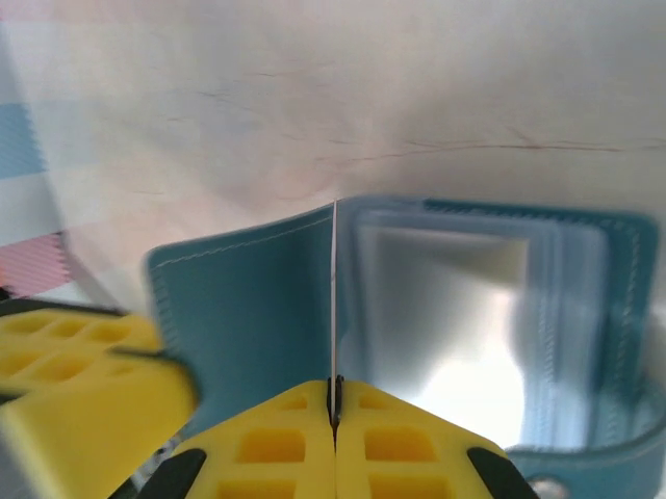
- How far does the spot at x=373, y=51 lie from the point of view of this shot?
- 124 millimeters
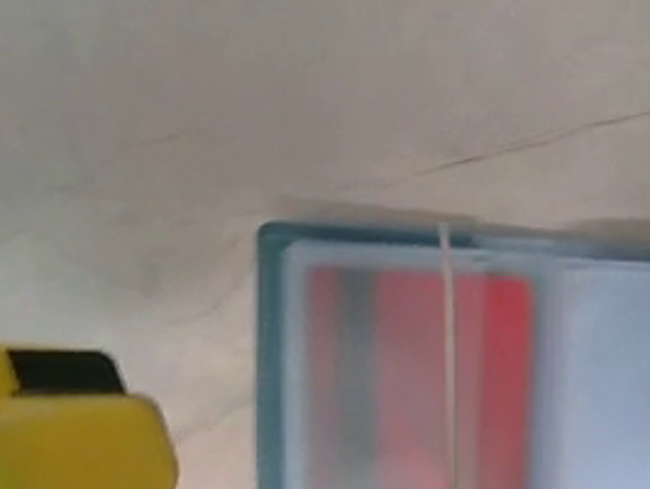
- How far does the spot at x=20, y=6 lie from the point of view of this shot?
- 314 millimeters
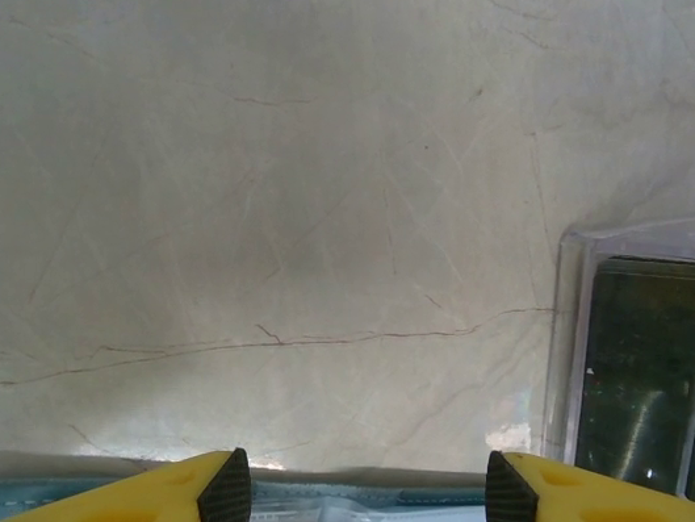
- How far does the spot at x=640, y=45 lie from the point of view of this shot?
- 162 millimeters
